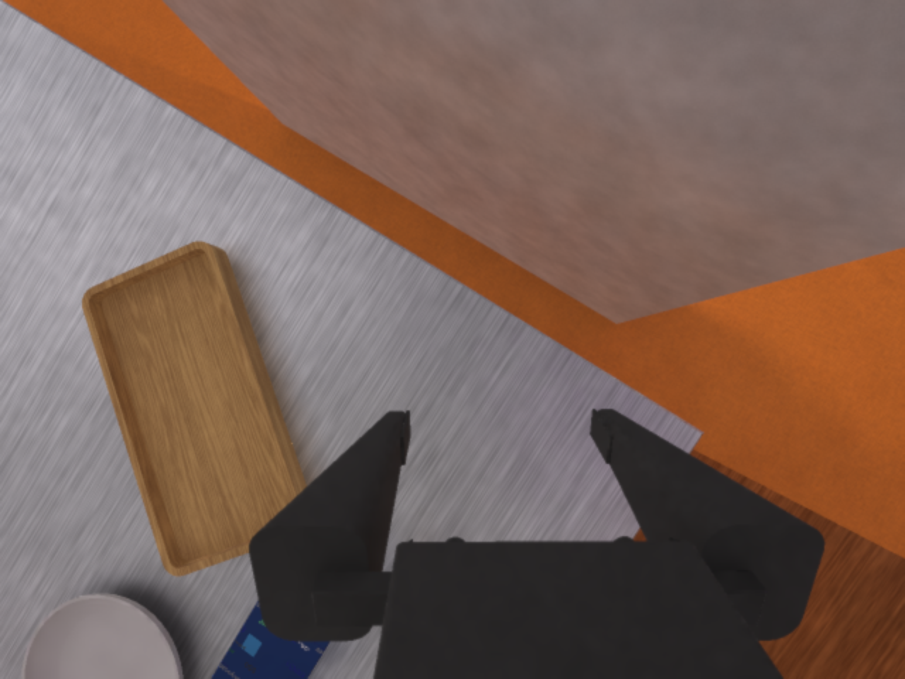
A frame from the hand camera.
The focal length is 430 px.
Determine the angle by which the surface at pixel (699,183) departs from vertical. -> about 0°
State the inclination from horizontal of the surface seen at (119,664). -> about 0°
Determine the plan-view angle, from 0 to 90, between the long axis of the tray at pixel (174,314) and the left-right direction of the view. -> about 69°
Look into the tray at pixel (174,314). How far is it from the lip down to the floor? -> about 1.4 cm
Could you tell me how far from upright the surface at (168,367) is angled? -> about 90°
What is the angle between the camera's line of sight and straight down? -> about 7°
